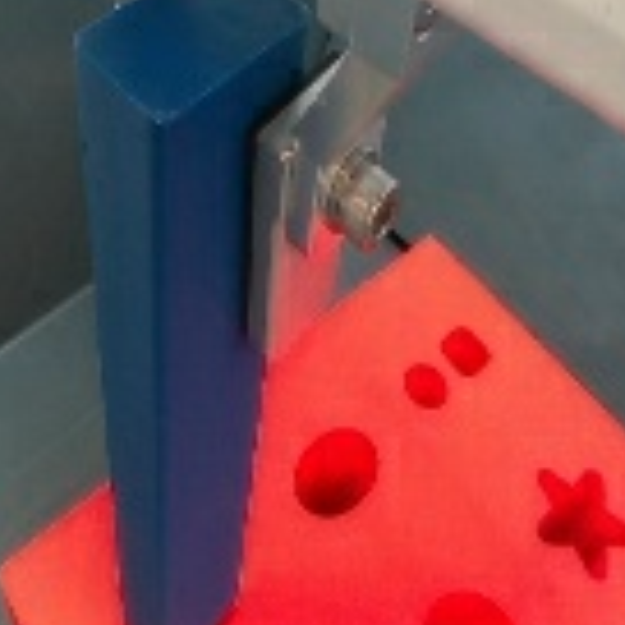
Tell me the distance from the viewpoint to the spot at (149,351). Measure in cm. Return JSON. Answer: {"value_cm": 13.1}
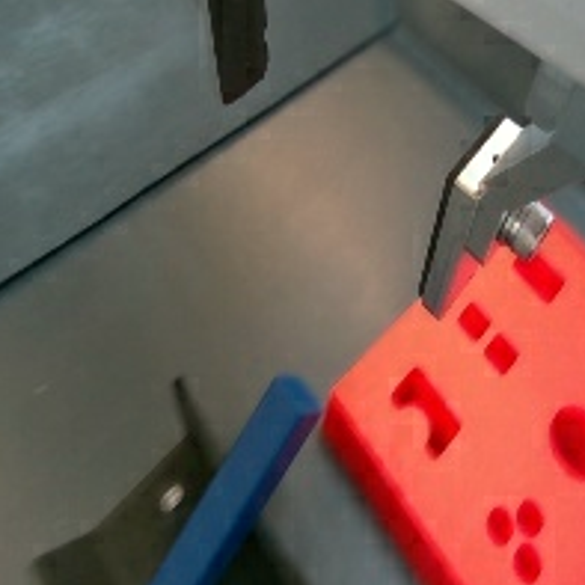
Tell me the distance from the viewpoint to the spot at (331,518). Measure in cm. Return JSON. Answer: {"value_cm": 32.2}
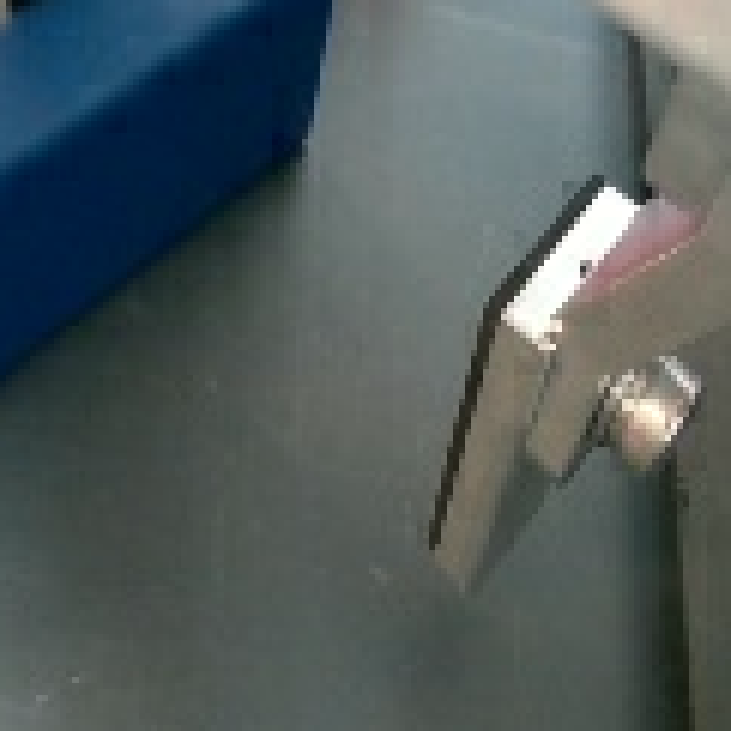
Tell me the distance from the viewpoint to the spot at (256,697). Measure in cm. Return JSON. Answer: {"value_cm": 13.1}
